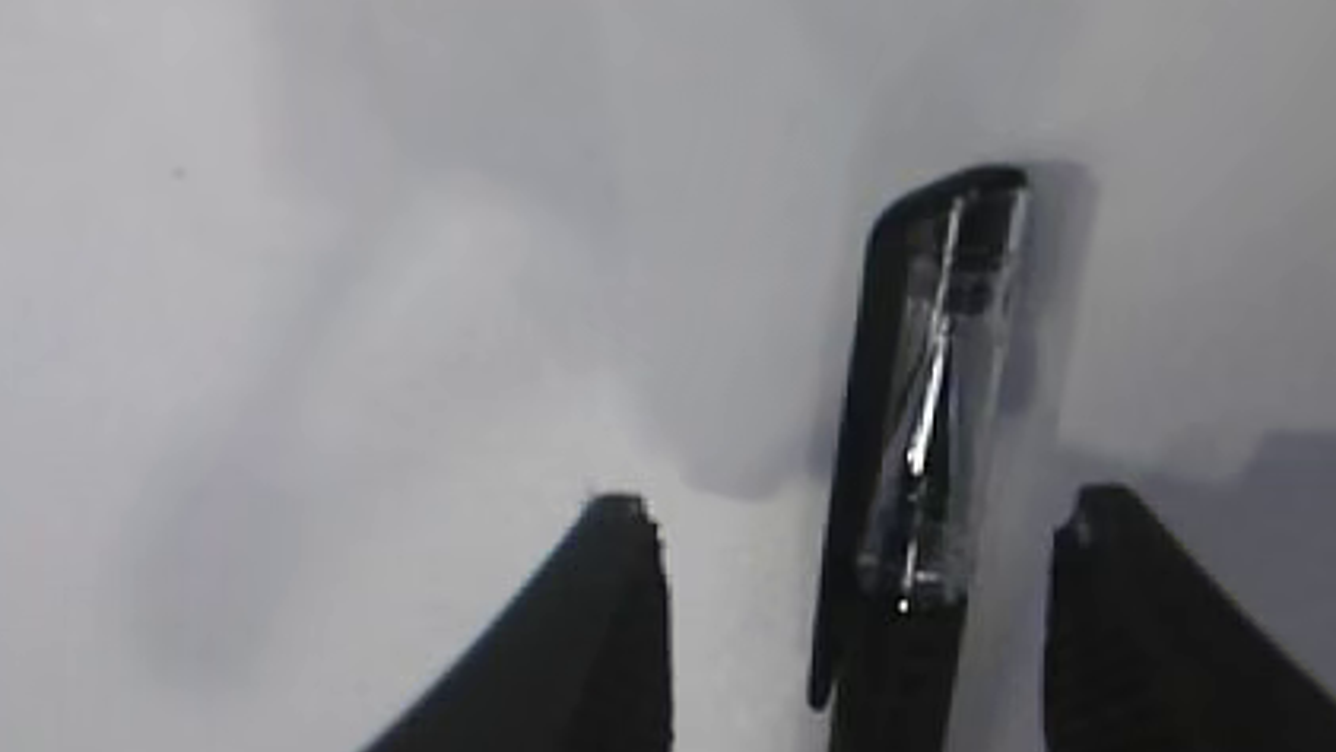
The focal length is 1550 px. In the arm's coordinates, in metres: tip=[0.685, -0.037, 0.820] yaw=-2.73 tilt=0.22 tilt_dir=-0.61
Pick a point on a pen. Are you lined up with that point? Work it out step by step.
Pen: at (915, 556)
Spot straight below the gripper: (866, 455)
Offset right in the image ≈ 0.004 m
Offset up in the image ≈ -0.009 m
Image right, in the arm's axes = (cos(yaw), sin(yaw)) = (cos(-2.73), sin(-2.73)) = (-0.916, -0.400)
Image up, in the arm's axes = (-sin(yaw), cos(yaw)) = (0.400, -0.916)
Move = offset right * image right + offset up * image up = 0.004 * (-0.916, -0.400) + (-0.009) * (0.400, -0.916) = (-0.007, 0.007) m
Goal = tip + move = (0.685, -0.037) + (-0.007, 0.007) = (0.678, -0.030) m
Distance to move = sqrt((-0.007)^2 + 0.007^2) = 0.010 m
Lined up (within 0.02 m)? 0.010 < 0.02, so yes
